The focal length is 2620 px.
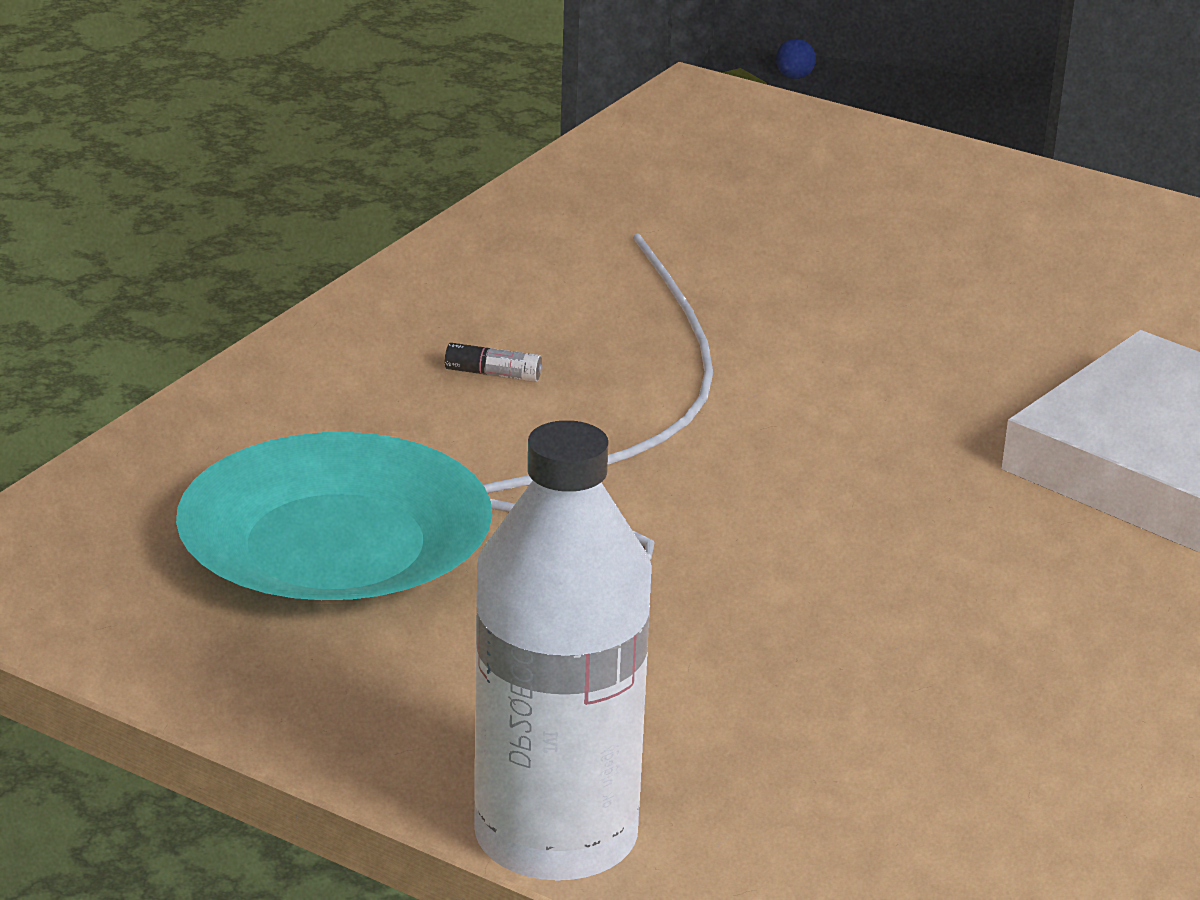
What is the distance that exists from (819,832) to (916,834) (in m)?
0.040

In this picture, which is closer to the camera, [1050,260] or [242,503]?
[242,503]

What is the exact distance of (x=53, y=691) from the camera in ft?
3.733

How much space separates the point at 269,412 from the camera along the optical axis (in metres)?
1.346

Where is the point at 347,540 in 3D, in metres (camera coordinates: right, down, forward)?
(-0.120, 0.043, 1.238)

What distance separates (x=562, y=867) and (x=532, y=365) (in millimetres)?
399

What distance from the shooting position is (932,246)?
1.537 metres

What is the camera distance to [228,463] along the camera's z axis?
126.5 centimetres

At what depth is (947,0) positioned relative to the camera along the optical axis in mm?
2680

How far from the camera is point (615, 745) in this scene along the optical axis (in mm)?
1014

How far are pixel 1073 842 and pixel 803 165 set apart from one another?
2.156ft

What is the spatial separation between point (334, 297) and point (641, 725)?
0.497 m

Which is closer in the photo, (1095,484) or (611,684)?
(611,684)

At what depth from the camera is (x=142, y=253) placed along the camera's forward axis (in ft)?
11.731

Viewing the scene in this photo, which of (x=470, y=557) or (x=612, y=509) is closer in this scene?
(x=612, y=509)

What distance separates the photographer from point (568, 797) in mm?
1017

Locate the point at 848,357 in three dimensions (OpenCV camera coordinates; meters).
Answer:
(0.135, -0.050, 1.417)
